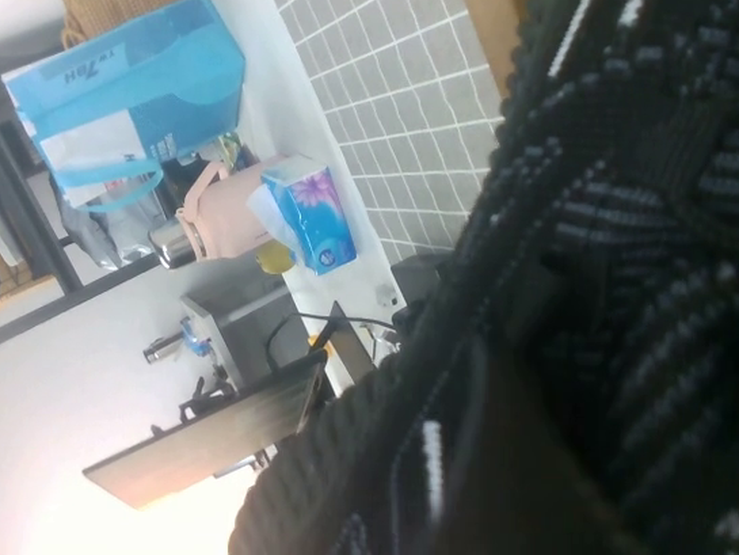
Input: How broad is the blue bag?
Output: Just about 185 millimetres.
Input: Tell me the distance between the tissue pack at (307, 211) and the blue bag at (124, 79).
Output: Just about 314 millimetres.
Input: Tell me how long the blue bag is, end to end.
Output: Probably 299 millimetres.
